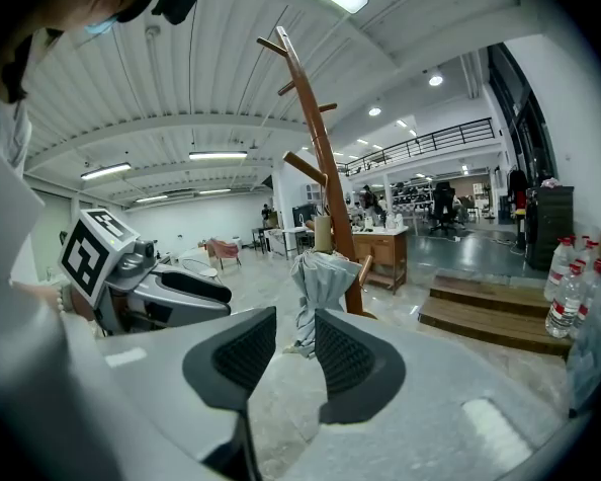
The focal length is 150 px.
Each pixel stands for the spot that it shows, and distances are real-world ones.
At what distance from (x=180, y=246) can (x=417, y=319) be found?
564.9 centimetres

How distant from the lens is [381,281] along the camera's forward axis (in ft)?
5.880

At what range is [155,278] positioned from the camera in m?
0.120

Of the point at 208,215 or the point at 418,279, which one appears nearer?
the point at 418,279

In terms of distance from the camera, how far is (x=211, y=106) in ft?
4.987

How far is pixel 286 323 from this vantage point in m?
1.504

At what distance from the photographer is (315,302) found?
10.25 inches

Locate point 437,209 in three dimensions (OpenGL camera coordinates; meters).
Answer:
(2.881, 0.630, -2.588)

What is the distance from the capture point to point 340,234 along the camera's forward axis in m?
0.264

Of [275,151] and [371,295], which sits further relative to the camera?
[275,151]

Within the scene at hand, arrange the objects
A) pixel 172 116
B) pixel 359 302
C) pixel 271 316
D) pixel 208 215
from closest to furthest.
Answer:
pixel 271 316, pixel 359 302, pixel 172 116, pixel 208 215

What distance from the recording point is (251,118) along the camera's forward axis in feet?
6.421

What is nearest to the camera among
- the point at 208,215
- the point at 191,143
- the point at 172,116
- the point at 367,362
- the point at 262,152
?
the point at 367,362

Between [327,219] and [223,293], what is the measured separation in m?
0.201

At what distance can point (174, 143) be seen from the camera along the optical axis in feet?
6.679

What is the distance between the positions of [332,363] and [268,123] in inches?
113.97

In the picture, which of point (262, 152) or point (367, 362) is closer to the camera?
point (367, 362)

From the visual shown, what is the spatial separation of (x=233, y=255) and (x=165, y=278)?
3.804 metres

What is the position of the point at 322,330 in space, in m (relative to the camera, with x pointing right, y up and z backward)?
(0.015, -0.062, -0.097)

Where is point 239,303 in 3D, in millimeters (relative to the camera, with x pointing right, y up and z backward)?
(-861, -897, -2009)

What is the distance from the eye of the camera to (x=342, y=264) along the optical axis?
242mm

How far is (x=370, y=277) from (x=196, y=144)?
12.534 ft

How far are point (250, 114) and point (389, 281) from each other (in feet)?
10.234
